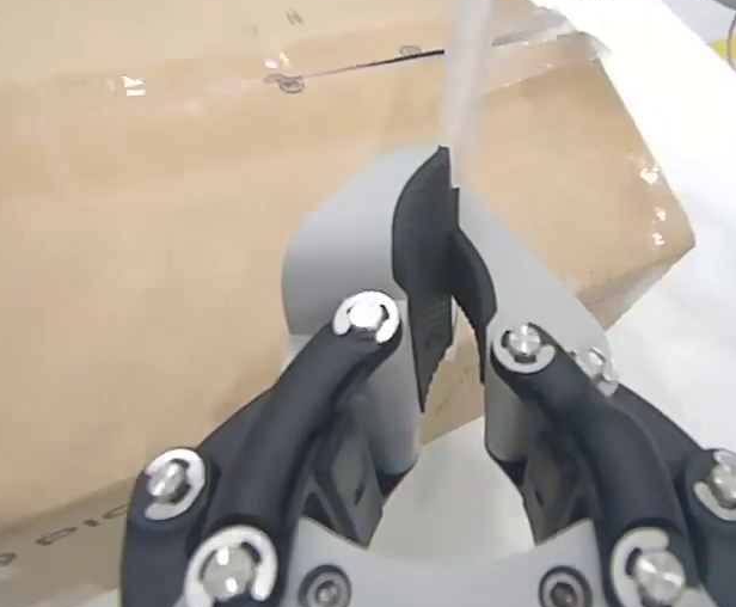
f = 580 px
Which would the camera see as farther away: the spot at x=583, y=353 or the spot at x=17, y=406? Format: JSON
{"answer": "spot at x=17, y=406"}
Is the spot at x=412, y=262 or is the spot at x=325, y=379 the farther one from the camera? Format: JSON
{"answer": "spot at x=412, y=262"}
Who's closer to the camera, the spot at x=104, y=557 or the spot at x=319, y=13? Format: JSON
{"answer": "spot at x=104, y=557"}
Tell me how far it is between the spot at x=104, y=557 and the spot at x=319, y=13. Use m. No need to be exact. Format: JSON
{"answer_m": 0.24}
